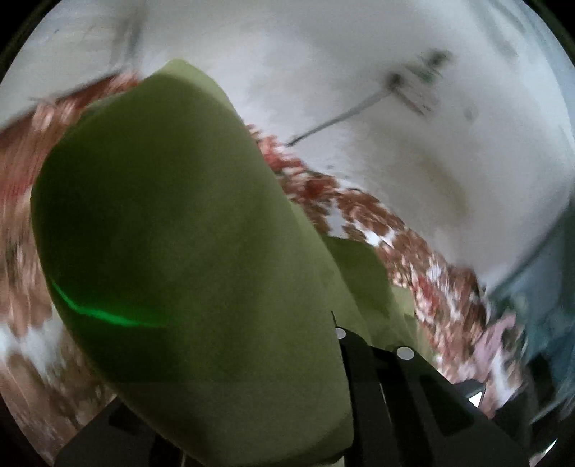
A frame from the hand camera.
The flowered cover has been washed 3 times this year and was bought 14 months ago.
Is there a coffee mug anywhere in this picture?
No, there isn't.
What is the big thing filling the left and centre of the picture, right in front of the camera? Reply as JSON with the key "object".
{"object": "olive-green cloth"}
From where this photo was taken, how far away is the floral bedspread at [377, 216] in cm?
It's roughly 64.3 cm from the lens.
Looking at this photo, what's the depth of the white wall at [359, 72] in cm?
About 45.2 cm.
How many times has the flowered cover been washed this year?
3 times
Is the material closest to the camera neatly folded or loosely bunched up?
Loosely bunched up
